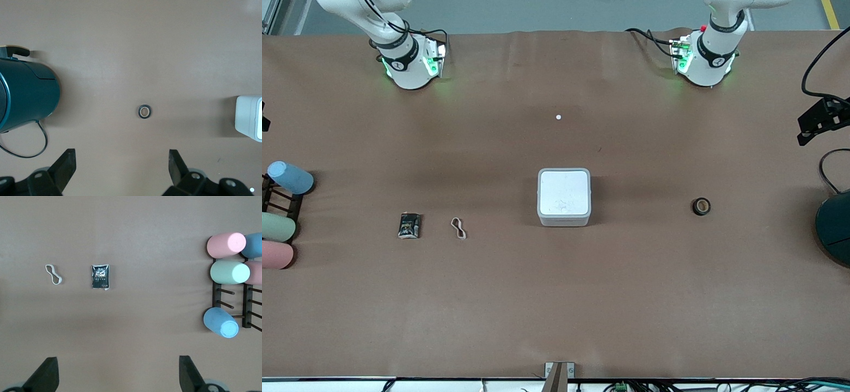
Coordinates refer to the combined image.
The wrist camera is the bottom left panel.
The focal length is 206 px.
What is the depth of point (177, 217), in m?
0.649
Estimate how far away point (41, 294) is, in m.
0.671
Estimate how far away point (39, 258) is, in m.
0.658
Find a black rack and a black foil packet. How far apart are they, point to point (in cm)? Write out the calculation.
Black rack: at (247, 306), depth ≈ 68.1 cm
Black foil packet: at (100, 277), depth ≈ 64.7 cm
Difference in the image plane ≈ 49.5 cm
Depth difference = 68.1 - 64.7 = 3.4 cm
Distance = √(difference in the image plane² + depth difference²) = √(49.5² + 3.4²) = 49.6 cm
